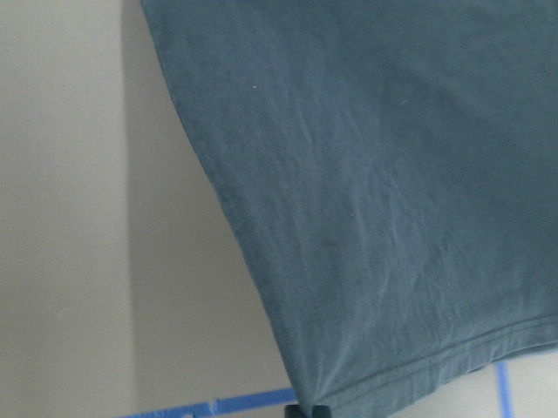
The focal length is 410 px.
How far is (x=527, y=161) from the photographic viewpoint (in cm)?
30.7

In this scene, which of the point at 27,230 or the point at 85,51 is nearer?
the point at 27,230

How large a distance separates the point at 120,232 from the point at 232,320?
0.308ft

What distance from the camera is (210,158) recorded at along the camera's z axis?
10.14 inches

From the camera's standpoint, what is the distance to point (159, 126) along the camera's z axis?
11.07 inches

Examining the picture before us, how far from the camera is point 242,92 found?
27.5 cm

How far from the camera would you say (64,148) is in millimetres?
266

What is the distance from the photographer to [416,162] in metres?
0.292

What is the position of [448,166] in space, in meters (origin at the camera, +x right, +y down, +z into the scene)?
(0.124, -0.033, 0.298)

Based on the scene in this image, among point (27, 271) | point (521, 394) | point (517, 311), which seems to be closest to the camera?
point (27, 271)

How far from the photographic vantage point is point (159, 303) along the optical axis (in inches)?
10.40

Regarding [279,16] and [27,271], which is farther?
[279,16]

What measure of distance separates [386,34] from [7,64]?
27.1 centimetres

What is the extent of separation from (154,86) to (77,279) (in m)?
0.140

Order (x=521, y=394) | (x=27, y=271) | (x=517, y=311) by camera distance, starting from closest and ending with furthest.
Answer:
(x=27, y=271), (x=517, y=311), (x=521, y=394)

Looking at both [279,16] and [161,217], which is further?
[279,16]

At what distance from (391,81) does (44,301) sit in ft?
0.931

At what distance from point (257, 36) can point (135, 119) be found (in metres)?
0.105

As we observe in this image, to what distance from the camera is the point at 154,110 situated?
0.926 feet

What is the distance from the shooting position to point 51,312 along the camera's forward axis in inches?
9.80

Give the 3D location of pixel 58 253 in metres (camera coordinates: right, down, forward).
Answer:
(-0.139, 0.027, 0.255)

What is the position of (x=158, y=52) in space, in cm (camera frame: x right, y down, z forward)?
(-8.4, -11.0, 28.2)

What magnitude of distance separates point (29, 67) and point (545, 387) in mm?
431
